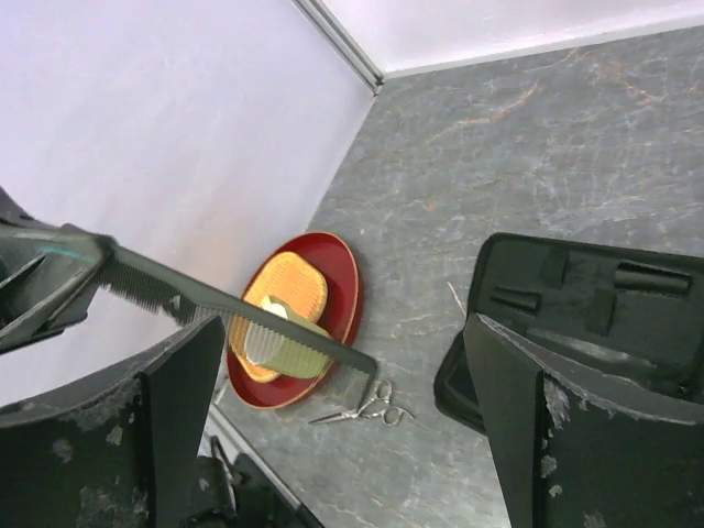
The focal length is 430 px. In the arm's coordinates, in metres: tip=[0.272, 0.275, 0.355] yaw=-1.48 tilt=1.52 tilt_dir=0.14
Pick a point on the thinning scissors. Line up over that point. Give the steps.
Thinning scissors: at (392, 413)
Spot straight below the gripper: (604, 472)
Offset right in the image: about -0.209 m
Offset up in the image: about 0.091 m
Image right, in the arm's axes = (cos(yaw), sin(yaw)) = (cos(-1.48), sin(-1.48)) = (0.091, -0.996)
Image up, in the arm's axes = (-sin(yaw), cos(yaw)) = (0.996, 0.091)
Move = offset right * image right + offset up * image up = -0.209 * (0.091, -0.996) + 0.091 * (0.996, 0.091) = (0.072, 0.216) m
Goal = tip + move = (0.272, 0.275) + (0.072, 0.216) = (0.344, 0.491) m
Distance to move = sqrt(0.072^2 + 0.216^2) = 0.228 m
Lined up before moving (within 0.02 m)? 0.228 >= 0.02, so no
